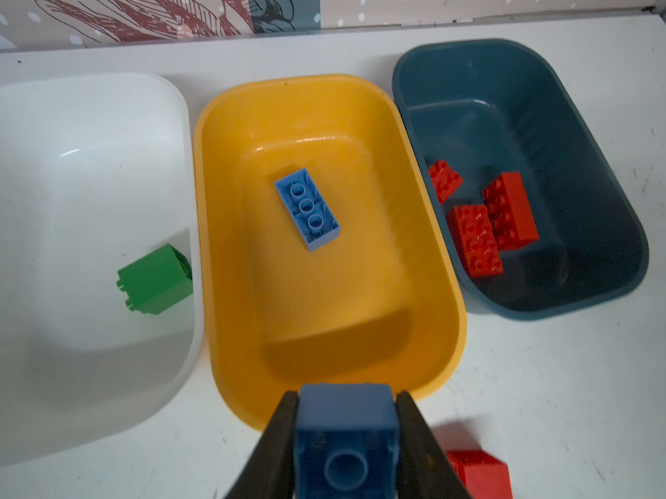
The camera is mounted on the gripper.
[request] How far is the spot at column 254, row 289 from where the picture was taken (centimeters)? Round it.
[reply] 24
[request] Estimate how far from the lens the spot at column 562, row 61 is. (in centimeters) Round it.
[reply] 35
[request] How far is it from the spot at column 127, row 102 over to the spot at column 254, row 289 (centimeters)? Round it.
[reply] 19
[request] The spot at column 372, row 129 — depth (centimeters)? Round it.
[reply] 26
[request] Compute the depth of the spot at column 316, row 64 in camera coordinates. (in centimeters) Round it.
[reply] 33
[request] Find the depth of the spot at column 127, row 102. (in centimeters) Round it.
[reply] 25
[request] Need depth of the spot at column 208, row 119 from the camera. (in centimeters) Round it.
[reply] 22
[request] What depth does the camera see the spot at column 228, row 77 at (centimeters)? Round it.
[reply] 32
